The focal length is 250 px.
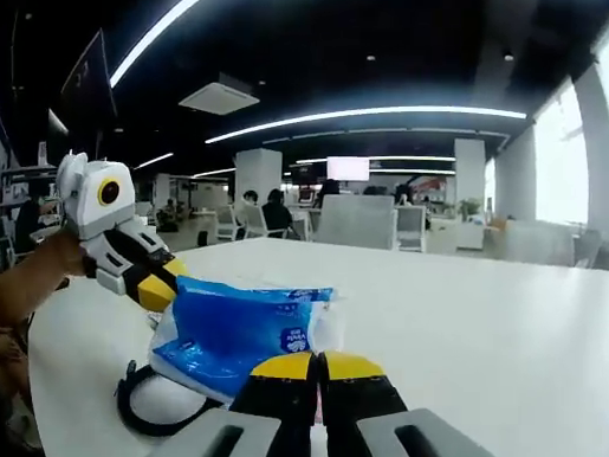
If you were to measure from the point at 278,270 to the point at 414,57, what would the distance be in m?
3.207

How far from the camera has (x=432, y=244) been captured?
2835 mm

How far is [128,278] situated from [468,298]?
610 mm

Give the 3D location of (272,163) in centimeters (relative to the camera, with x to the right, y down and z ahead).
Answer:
(-70.4, -142.0, 539.4)

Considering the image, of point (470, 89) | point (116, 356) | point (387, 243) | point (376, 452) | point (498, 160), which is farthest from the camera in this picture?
point (498, 160)

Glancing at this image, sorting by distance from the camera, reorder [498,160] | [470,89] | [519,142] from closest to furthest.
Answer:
[470,89] → [519,142] → [498,160]

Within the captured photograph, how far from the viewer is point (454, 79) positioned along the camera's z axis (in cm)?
272.6

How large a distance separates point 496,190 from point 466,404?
20.924 feet

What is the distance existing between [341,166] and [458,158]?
317.0cm

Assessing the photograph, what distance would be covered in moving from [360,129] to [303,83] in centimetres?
208.6

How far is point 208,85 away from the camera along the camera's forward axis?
282.5 centimetres

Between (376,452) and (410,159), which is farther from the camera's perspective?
(410,159)

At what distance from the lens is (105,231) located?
194mm

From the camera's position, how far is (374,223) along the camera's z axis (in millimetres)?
1439

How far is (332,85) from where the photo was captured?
11.142 ft

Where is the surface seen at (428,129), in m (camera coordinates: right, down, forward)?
(2.697, -2.211, 4.758)

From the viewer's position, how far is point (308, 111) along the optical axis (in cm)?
430.8

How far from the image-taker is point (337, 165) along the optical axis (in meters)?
3.712

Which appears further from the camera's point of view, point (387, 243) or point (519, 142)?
point (519, 142)

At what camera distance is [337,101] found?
12.737 ft

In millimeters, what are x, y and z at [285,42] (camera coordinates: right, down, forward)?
(-247, -2175, 2338)

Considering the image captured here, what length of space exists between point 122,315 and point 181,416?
300mm

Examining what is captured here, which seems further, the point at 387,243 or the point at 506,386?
the point at 387,243
